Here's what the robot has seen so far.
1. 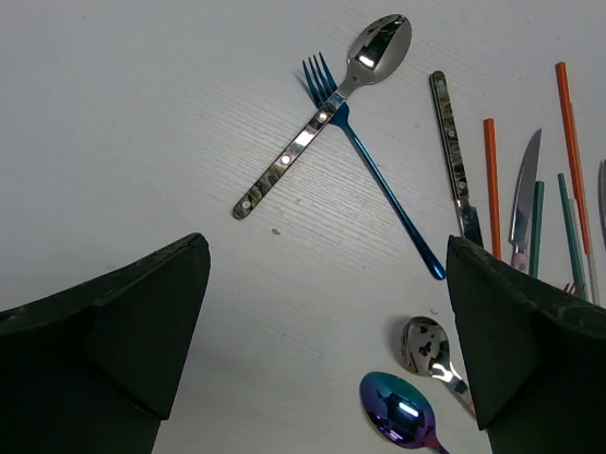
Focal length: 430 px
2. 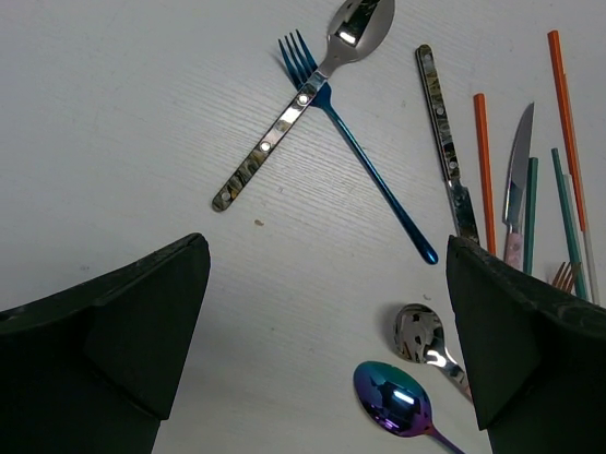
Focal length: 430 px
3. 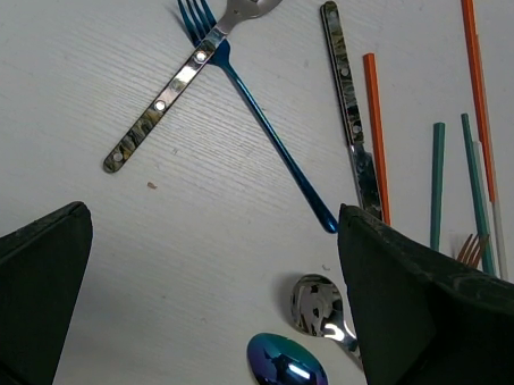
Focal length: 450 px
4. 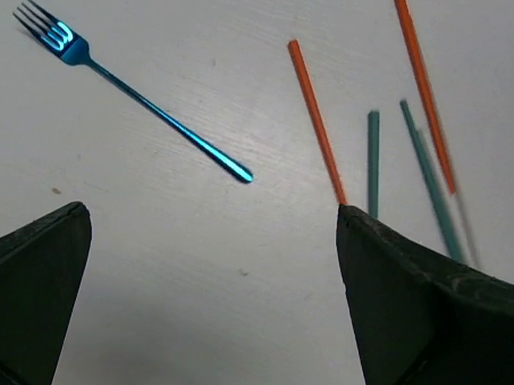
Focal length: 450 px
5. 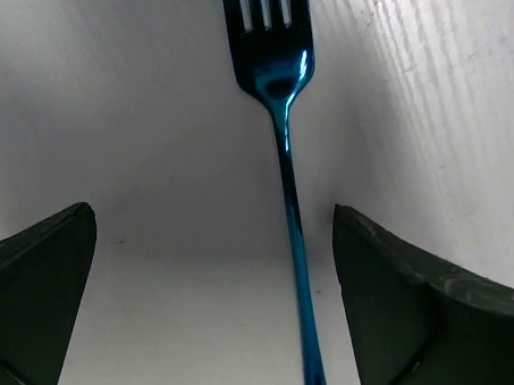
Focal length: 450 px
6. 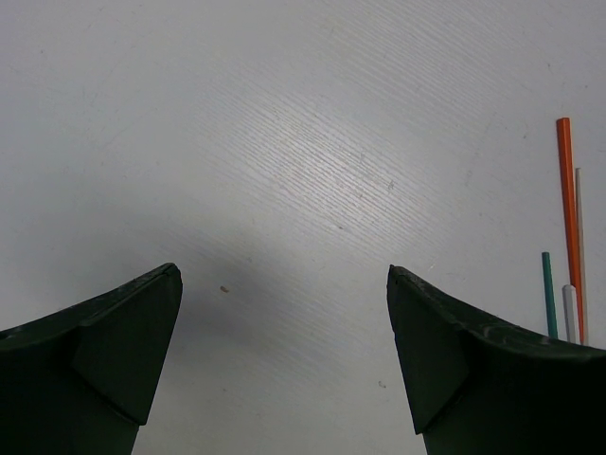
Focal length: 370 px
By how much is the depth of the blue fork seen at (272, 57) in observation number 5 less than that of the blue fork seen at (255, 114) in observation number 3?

21.1 cm

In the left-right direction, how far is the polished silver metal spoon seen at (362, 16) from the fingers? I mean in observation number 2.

right: 2.0 cm

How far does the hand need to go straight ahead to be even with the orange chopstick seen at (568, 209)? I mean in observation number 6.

12.7 cm

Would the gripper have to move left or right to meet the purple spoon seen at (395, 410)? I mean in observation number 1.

right

